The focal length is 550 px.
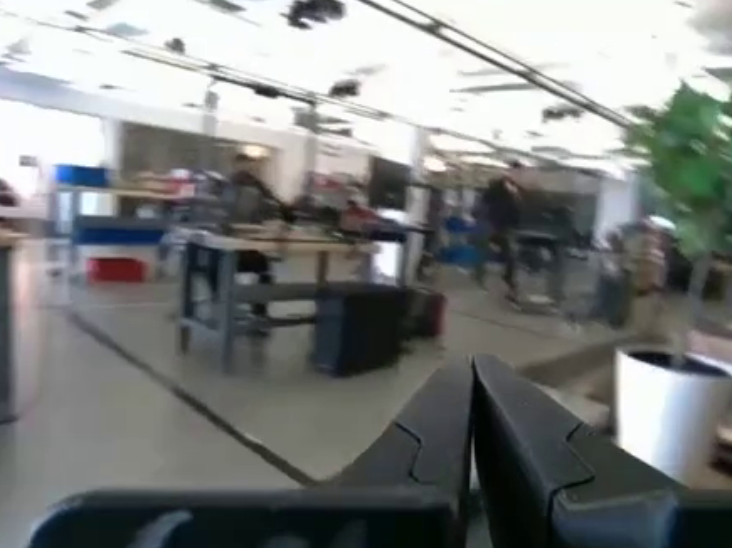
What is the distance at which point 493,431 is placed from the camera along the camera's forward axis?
82 millimetres

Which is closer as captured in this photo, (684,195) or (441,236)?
(684,195)

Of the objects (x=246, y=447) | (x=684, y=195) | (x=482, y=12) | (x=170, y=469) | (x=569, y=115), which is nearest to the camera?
(x=684, y=195)

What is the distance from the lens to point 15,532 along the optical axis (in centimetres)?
193.7

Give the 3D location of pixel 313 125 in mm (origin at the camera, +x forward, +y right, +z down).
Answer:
(5650, -510, -1506)

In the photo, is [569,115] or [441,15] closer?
[441,15]

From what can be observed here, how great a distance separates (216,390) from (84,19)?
12.220ft

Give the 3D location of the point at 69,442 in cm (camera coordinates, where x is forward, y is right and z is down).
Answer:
(263.0, -134.8, 77.9)

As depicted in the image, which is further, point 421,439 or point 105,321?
point 105,321

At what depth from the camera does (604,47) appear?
457.4 centimetres

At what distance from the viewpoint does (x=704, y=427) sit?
0.566m

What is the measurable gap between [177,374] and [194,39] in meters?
3.363

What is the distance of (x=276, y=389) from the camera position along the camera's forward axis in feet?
11.472

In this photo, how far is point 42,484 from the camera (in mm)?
2251

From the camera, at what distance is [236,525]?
3.6 centimetres

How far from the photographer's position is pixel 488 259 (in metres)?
5.928

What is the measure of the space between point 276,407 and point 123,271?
3.421m

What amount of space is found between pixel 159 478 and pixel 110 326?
264.7 cm

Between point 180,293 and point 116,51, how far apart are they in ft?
8.587

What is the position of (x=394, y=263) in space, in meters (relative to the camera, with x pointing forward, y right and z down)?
(5.051, 0.277, -0.098)

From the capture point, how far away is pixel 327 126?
564.8cm

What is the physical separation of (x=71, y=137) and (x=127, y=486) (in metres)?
4.186

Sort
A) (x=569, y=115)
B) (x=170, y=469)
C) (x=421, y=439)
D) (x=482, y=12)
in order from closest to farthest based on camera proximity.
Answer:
(x=421, y=439) → (x=170, y=469) → (x=482, y=12) → (x=569, y=115)
